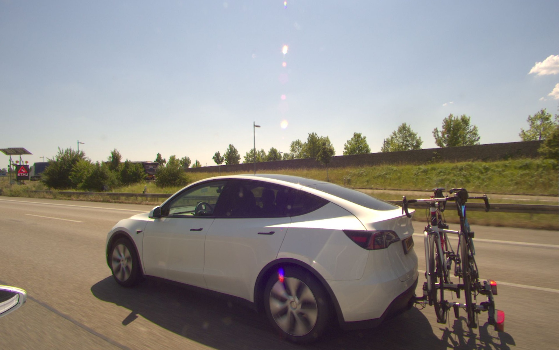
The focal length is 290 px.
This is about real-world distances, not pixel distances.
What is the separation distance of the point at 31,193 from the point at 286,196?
4010 cm

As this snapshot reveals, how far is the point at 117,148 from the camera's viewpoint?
3763 centimetres

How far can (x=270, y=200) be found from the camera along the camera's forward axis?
3.12 meters

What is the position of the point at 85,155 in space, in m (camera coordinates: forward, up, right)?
(41.47, 3.53, -28.22)

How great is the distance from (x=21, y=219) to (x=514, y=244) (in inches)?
703

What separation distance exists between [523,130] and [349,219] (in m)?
59.2

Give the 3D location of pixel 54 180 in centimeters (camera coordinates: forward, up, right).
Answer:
(3921, -3, -3088)

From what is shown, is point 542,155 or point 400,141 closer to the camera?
point 542,155

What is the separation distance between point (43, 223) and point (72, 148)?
120ft

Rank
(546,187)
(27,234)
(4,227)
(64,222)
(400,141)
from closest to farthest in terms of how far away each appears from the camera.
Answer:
(27,234) → (4,227) → (64,222) → (546,187) → (400,141)

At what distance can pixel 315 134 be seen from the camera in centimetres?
4776

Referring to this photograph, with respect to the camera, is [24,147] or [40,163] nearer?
[24,147]

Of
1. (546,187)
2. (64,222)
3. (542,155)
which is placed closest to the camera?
(64,222)

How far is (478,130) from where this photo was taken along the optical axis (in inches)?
2067

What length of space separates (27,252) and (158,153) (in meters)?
63.6

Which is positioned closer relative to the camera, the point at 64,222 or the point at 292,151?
the point at 64,222

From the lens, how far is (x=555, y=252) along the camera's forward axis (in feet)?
20.9

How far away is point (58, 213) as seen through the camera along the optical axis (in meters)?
15.7

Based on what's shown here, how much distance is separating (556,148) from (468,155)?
27.7 ft

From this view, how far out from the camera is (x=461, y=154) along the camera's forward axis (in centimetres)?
3187

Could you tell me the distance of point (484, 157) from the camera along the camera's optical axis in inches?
1198

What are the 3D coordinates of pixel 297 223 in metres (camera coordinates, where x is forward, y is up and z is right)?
(3.89, -0.56, 0.25)

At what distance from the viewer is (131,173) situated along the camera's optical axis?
33434 millimetres
